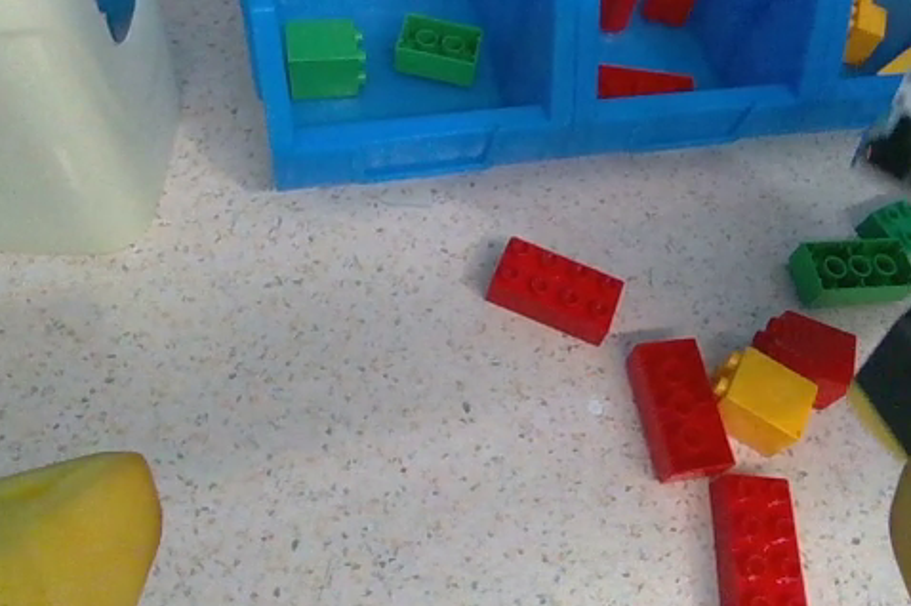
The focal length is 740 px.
Suppose the shorter red brick at column 814, row 349 is pushed on its right side, camera view. Does it slide toward the long red brick at column 677, row 410?
yes
Suppose someone mistakenly exchanged the positions of the shorter red brick at column 814, row 349 and the long red brick at column 677, row 410. Would the long red brick at column 677, row 410 end up on the right or left of the shorter red brick at column 814, row 349 from this camera's view?
right
